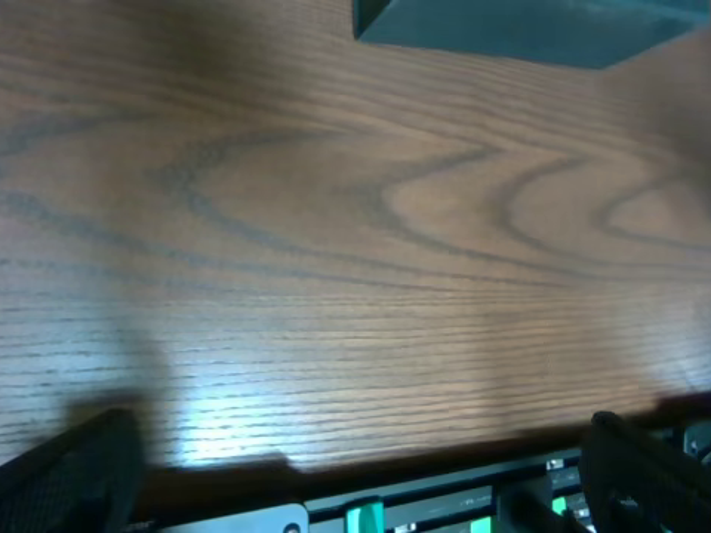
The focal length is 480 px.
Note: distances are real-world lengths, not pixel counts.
**Question:** How far apart, point to point, are point (328,434) and point (280,483)?
**Answer:** 0.038 meters

**Question:** depth from camera for point (611,52)
**Answer:** 0.324 meters

**Question:** What distance is point (328,434) from the camera at?
**Answer:** 0.286 meters

**Question:** So how far away from us is point (519,393) in this picture?
**Answer:** 0.338 meters

